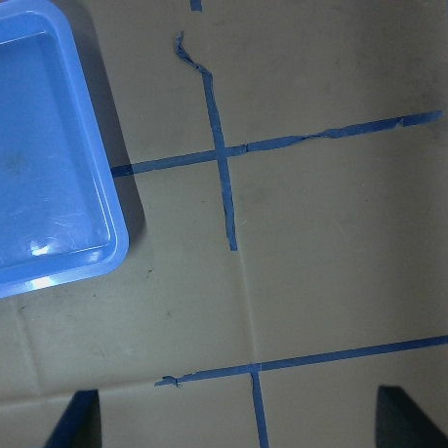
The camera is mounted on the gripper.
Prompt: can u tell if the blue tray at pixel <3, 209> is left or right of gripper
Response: left

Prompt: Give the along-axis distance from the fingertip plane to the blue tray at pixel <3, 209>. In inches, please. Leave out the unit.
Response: 12.6

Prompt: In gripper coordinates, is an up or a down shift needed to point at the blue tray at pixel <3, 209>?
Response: up

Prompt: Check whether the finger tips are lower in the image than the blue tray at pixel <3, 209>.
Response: yes

